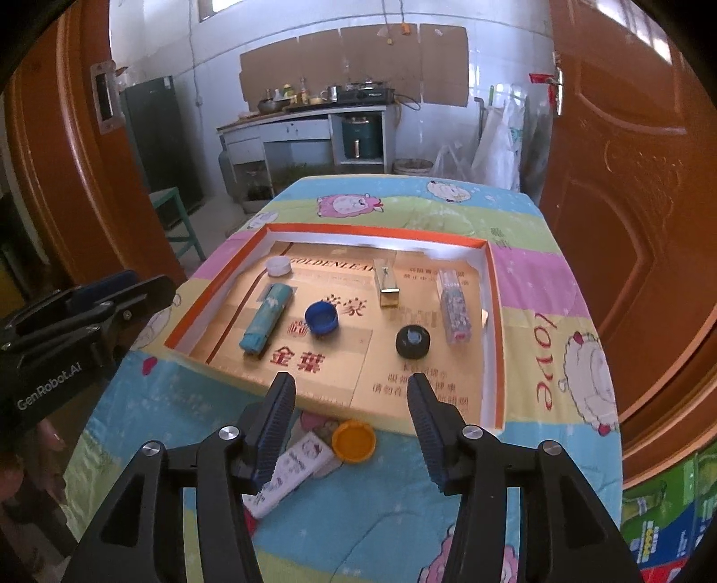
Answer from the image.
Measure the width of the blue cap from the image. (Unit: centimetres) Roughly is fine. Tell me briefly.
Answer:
About 3cm.
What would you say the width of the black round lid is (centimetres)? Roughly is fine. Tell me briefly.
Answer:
Approximately 3cm.
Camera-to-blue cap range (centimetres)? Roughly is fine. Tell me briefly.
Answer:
25cm, roughly.
